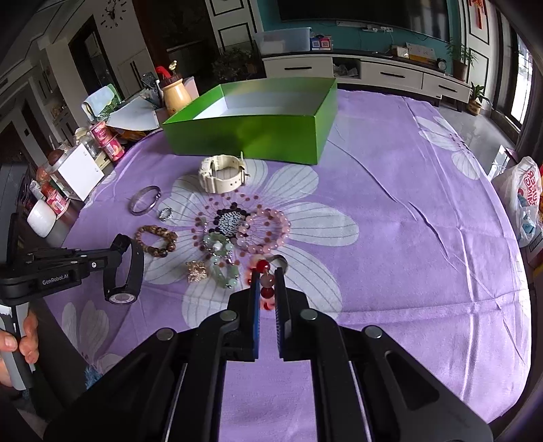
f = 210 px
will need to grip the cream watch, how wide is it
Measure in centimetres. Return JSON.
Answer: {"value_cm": 6.1}
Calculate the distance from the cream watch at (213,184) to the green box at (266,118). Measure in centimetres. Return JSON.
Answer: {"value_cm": 10.7}
